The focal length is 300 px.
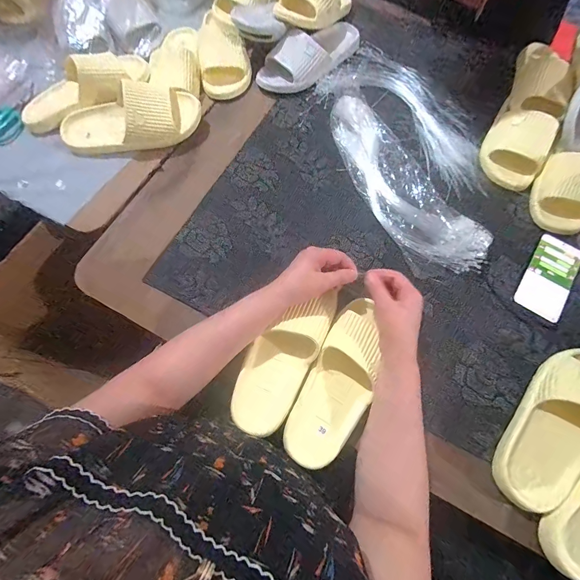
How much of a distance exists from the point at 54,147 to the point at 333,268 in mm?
622

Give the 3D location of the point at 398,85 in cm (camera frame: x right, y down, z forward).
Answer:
(23.6, -44.5, 65.5)

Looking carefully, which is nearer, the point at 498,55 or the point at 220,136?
the point at 220,136

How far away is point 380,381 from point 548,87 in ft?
2.105

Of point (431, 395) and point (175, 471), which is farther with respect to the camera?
point (431, 395)

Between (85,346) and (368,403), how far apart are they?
2.074ft

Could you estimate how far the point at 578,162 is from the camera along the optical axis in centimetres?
51.9

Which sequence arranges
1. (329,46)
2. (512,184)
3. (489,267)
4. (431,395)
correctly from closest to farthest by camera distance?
(431,395) < (489,267) < (512,184) < (329,46)

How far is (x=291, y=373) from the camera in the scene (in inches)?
17.22

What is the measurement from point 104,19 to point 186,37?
6.51 inches

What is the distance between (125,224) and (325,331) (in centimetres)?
41.9

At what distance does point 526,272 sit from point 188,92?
71.0cm

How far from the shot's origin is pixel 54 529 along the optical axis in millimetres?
181

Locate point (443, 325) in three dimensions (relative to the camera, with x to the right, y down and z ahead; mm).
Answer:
(248, 57, 486)

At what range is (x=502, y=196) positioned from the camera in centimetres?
56.6

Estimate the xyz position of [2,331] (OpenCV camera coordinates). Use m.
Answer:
(-0.547, 0.078, 0.573)

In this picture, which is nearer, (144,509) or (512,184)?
(144,509)

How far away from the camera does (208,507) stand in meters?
0.232

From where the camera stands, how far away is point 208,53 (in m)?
0.694

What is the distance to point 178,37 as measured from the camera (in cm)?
67.9

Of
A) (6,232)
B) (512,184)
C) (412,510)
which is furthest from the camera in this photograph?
(6,232)

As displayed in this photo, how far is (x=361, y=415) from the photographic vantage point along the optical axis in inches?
16.27

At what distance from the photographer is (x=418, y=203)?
1.790ft
